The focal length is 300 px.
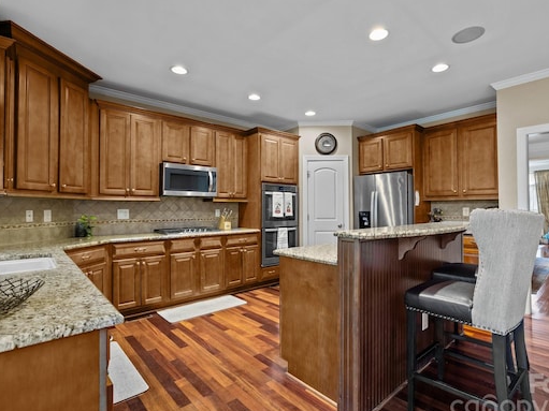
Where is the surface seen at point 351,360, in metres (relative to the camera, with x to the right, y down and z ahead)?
(0.44, 0.87, 1.64)

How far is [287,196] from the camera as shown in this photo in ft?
15.7

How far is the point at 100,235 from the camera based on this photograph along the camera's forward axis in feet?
12.3

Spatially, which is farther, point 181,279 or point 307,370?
point 181,279

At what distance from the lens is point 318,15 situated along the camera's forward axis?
7.46 ft

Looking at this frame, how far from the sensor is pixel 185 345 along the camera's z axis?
2704 mm

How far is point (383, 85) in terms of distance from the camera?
351 cm

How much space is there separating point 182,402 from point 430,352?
1724 millimetres

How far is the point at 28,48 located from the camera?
8.68ft

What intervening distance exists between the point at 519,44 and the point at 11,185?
4.46 m

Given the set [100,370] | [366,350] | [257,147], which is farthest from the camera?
[257,147]

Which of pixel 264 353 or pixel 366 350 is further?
pixel 264 353

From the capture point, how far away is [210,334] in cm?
291

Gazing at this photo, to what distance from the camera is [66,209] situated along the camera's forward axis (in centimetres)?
353

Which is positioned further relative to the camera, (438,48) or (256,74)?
(256,74)

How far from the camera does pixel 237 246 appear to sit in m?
4.29

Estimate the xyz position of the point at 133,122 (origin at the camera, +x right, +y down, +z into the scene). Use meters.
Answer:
(-1.68, -1.00, 3.74)

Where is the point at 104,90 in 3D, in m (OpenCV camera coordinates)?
(-2.05, -1.40, 3.81)

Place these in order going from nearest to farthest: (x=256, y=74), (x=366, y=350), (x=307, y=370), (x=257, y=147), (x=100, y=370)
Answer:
1. (x=100, y=370)
2. (x=366, y=350)
3. (x=307, y=370)
4. (x=256, y=74)
5. (x=257, y=147)

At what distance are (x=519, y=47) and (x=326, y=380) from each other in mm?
3237

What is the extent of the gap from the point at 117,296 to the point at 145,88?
8.04ft

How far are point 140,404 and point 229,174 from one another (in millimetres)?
3128

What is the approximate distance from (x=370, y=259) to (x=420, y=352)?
108cm
